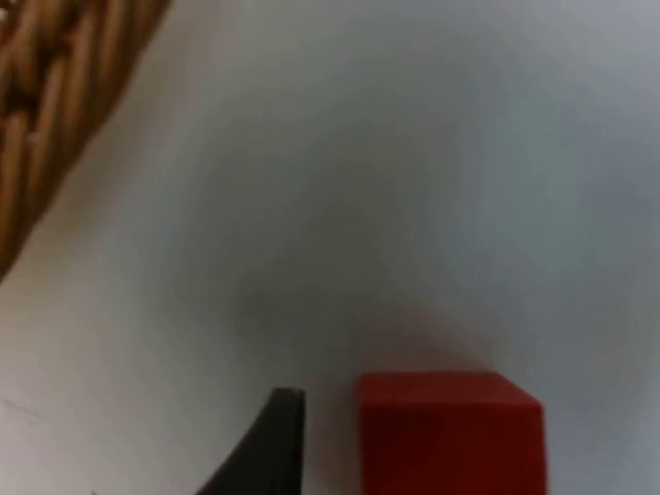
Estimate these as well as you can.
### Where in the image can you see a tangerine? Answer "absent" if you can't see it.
absent

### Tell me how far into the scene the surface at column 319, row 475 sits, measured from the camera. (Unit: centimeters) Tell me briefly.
Roughly 22.4 cm from the viewpoint.

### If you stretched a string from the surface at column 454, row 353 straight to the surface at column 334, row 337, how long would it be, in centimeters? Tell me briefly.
Around 4.3 cm, point to point.

